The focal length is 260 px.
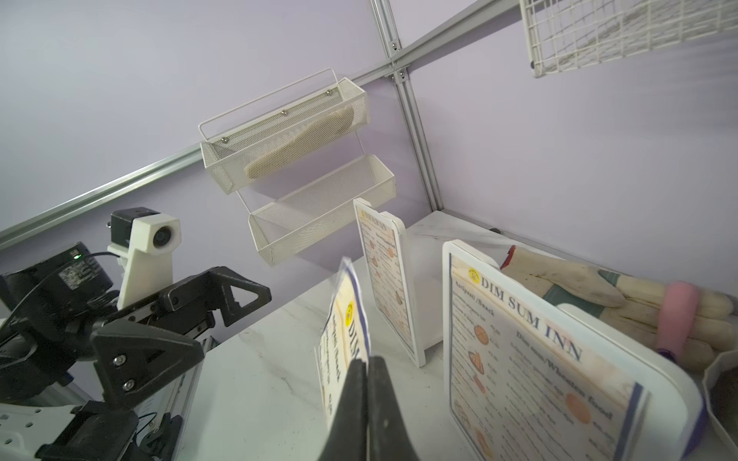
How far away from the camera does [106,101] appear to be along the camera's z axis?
19.51 inches

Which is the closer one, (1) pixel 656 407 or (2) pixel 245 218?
(1) pixel 656 407

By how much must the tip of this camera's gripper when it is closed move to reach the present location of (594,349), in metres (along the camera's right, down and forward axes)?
(0.115, 0.008, 0.035)

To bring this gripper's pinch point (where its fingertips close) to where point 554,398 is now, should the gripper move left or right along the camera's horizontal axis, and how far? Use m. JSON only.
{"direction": "right", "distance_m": 0.117}

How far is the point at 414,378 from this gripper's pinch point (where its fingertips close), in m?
0.33

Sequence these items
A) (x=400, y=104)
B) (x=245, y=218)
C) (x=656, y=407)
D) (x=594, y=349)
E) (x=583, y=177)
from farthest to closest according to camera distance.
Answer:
(x=400, y=104) → (x=245, y=218) → (x=583, y=177) → (x=594, y=349) → (x=656, y=407)

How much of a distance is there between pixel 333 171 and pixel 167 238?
44.2cm

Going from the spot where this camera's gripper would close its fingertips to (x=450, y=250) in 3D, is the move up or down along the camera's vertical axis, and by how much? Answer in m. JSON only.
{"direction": "up", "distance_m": 0.029}

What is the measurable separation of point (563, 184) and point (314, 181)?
19.85 inches

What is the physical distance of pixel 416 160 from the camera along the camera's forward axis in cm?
75.8

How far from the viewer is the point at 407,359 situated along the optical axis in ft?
1.33

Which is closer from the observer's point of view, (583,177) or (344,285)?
(344,285)

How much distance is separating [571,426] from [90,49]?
2.667 feet

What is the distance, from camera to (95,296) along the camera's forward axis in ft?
0.87

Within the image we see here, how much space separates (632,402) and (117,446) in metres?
0.55

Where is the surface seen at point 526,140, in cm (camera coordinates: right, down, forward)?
(28.0, -13.7, 44.6)

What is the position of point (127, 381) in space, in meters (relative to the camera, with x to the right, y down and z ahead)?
(-0.187, 0.115, 0.204)

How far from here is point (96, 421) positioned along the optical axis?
35.0cm

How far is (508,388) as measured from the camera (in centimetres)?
20.1

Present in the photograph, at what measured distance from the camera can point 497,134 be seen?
49.4 cm

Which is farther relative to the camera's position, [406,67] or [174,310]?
[406,67]

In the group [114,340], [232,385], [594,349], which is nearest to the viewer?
[594,349]

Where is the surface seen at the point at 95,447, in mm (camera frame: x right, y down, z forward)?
(-345, 266, 331)

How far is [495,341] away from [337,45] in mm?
651

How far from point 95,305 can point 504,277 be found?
38.4 centimetres

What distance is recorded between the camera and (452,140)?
618 mm

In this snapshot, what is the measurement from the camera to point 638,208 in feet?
1.12
